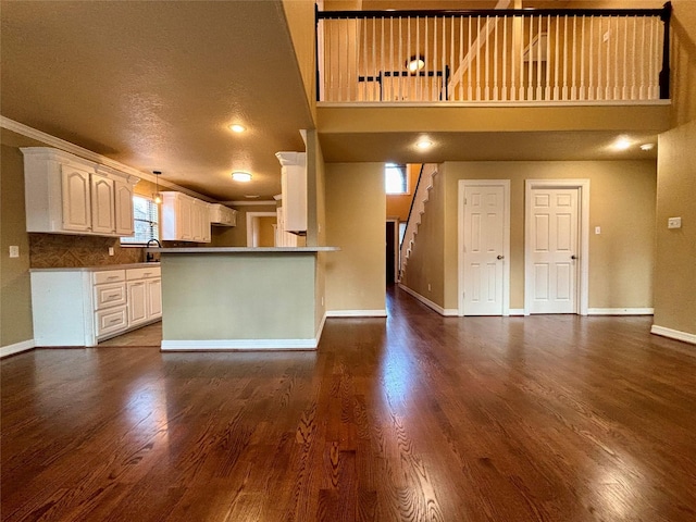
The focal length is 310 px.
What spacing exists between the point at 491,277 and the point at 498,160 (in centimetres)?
174

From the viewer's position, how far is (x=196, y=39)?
6.01 feet

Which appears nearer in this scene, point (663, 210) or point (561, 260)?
point (663, 210)

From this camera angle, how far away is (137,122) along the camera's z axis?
3033 mm

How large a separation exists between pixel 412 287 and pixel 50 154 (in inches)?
242

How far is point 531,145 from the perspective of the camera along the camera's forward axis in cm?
388

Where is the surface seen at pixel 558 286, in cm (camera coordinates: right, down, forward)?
(324, 39, 477)

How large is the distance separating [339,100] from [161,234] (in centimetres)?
410

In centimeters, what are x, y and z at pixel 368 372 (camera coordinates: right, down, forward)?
(16, 91, 253)

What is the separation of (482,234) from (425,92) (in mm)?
3288

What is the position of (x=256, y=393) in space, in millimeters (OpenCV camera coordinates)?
(-644, 926, 2170)

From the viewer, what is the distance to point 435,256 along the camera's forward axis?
515 centimetres

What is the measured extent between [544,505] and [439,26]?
6823mm

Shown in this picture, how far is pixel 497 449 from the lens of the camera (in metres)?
1.53

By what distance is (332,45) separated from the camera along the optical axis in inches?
150

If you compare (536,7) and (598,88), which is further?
(536,7)

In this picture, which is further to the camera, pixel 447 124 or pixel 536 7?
pixel 536 7

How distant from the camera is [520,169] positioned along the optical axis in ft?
15.1

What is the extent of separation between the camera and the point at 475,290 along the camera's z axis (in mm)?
4691

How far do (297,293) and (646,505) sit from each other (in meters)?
2.65

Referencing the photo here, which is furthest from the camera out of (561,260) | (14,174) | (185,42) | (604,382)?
(561,260)

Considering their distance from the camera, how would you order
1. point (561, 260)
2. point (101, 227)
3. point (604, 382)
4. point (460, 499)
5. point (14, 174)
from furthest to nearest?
1. point (561, 260)
2. point (101, 227)
3. point (14, 174)
4. point (604, 382)
5. point (460, 499)

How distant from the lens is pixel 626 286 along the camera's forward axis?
470 cm
